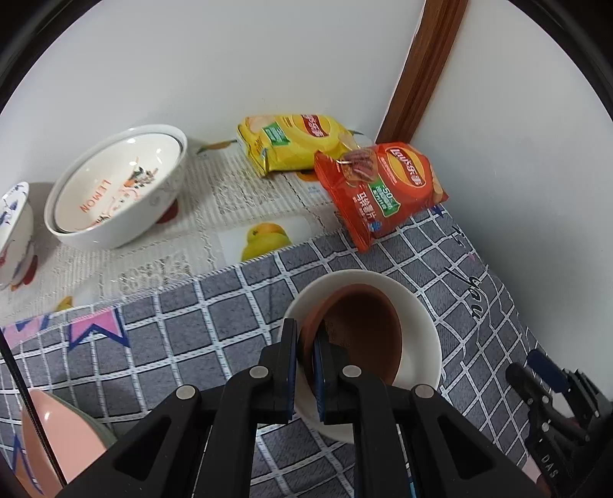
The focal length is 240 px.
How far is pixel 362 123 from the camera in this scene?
0.440m

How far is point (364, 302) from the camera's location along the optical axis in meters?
0.135

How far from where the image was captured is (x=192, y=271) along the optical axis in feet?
0.676

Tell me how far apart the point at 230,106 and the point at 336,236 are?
26.5 centimetres

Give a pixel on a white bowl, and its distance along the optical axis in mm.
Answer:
(421, 344), 161 mm

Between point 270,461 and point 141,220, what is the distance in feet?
0.773

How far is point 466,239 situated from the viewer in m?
0.310

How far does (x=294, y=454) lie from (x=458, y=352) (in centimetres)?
18.4

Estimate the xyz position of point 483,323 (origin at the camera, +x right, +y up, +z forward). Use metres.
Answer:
(0.221, -0.070, 0.221)

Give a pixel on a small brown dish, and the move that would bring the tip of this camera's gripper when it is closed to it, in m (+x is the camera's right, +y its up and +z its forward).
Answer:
(364, 330), offset (0.038, -0.004, 0.008)

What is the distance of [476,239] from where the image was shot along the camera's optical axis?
1.312ft

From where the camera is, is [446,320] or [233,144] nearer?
[446,320]

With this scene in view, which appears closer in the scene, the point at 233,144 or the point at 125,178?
the point at 125,178

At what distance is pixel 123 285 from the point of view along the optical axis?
18.1 cm

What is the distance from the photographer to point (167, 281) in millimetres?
195

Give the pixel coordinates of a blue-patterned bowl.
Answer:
[12, 230]

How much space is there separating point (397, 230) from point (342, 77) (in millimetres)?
305

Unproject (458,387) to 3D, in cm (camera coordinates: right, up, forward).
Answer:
(16.6, -12.8, 18.6)

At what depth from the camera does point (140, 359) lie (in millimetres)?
156

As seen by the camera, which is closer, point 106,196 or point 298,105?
point 106,196
